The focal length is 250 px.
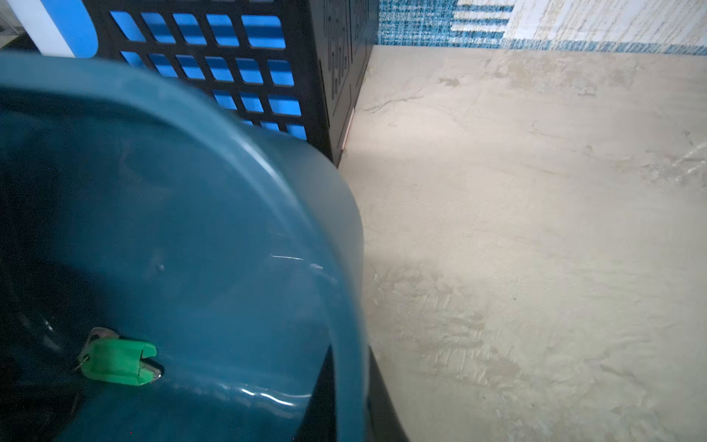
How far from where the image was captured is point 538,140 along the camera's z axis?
0.23m

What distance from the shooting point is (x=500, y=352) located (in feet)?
0.50

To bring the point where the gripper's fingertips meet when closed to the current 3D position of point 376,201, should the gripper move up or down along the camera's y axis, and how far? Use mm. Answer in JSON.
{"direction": "up", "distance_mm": 64}

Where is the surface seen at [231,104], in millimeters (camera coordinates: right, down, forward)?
(-86, -77, 180)

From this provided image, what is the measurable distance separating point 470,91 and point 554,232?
6.60 inches

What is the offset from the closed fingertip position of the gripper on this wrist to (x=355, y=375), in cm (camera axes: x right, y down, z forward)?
(0.1, -1.5, -3.4)

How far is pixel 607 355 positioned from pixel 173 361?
0.25 m

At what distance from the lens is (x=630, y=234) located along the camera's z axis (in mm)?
185

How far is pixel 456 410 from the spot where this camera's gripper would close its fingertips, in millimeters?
90

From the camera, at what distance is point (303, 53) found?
0.14 meters

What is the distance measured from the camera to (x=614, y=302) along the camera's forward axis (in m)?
0.16

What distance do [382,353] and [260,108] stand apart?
0.575 feet

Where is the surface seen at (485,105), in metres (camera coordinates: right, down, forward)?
(0.145, -0.112, 0.263)

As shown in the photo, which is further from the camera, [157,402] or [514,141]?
[514,141]

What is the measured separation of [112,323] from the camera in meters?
0.13

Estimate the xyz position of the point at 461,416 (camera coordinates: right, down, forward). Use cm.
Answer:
(6.3, 10.3, 13.9)

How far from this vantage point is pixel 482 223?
0.20m

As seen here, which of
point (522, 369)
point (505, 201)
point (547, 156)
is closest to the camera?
point (522, 369)

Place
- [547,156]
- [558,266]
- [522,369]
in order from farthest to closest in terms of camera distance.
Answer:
[547,156] → [558,266] → [522,369]

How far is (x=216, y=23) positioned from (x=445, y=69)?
0.838ft

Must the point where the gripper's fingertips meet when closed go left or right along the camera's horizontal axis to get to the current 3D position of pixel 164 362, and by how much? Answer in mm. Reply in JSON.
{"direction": "left", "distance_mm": 104}

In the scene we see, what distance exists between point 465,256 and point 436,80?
20.4 centimetres

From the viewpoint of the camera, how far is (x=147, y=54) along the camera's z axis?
0.527 ft

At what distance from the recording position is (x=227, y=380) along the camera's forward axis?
0.14 meters

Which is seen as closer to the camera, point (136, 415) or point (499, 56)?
point (136, 415)

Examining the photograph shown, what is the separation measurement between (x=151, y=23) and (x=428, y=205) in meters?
0.21

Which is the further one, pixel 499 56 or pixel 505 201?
pixel 499 56
